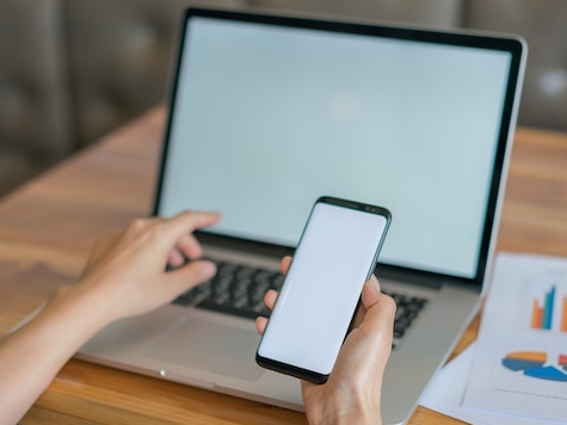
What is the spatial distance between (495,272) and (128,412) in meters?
0.45

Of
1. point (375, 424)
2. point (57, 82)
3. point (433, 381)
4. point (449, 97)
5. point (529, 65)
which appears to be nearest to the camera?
point (375, 424)

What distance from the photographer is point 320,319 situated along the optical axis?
0.74m

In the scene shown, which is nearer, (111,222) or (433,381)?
(433,381)

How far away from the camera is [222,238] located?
1.05 meters

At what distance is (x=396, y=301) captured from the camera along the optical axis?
922 mm

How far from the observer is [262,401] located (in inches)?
30.8

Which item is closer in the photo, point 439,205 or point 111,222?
point 439,205

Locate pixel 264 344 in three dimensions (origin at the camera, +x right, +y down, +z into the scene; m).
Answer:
(-0.02, 0.11, 0.75)

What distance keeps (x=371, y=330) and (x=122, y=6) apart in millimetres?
1587

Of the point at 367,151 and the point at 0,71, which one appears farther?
the point at 0,71

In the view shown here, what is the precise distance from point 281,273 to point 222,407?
22 cm

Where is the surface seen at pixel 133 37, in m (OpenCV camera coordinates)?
(-0.36, -0.42, 2.13)

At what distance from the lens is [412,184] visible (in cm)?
99

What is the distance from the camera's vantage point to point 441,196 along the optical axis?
0.97 m

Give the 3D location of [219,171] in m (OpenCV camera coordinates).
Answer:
(-0.08, -0.05, 1.07)

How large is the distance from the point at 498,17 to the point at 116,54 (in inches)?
35.4

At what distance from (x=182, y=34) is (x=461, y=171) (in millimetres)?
375

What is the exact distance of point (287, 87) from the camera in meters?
1.04

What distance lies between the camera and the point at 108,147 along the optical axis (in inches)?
55.3

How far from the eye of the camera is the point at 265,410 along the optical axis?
2.56 feet

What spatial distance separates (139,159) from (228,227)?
1.15ft

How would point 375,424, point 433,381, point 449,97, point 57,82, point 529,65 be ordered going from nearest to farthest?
point 375,424, point 433,381, point 449,97, point 529,65, point 57,82
